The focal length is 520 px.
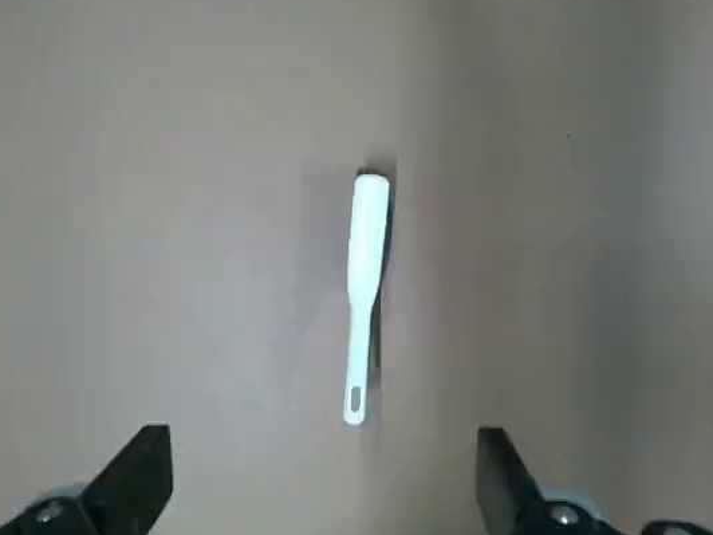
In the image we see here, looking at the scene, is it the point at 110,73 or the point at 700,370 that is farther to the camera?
the point at 700,370

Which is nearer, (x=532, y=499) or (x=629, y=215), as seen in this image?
(x=532, y=499)

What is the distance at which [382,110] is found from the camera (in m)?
0.604

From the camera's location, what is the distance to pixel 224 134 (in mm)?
606

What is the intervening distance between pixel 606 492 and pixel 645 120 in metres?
0.475

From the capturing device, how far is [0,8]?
1.911 feet

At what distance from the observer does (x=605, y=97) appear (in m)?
0.606

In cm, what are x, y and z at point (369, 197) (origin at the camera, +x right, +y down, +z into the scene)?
(1.4, -7.6, 56.8)

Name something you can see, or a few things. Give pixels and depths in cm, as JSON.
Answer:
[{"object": "brush", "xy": [366, 286], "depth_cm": 58.1}]

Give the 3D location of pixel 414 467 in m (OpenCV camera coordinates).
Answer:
(0.075, 0.258, 0.670)

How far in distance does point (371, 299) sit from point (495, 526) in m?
0.462

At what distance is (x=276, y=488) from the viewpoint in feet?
2.202

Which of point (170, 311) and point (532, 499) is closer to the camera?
point (532, 499)

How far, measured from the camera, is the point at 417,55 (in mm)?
596

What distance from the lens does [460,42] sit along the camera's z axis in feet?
1.952

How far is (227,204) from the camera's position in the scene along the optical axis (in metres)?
0.618

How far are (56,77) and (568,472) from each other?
0.794 meters

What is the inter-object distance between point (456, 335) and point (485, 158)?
0.217 meters
